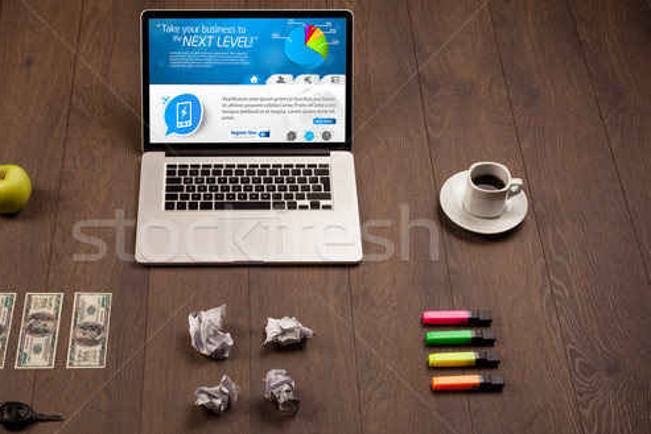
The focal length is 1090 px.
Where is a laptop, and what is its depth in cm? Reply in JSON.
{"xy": [247, 137], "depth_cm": 183.7}
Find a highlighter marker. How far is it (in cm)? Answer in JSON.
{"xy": [460, 338], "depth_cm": 166.7}
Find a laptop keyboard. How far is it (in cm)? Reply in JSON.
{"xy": [247, 186], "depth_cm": 181.2}
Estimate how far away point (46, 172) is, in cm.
185.1
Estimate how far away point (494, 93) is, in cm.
195.7
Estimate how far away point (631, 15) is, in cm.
205.9
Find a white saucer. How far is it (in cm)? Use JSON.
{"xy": [477, 222], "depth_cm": 177.6}
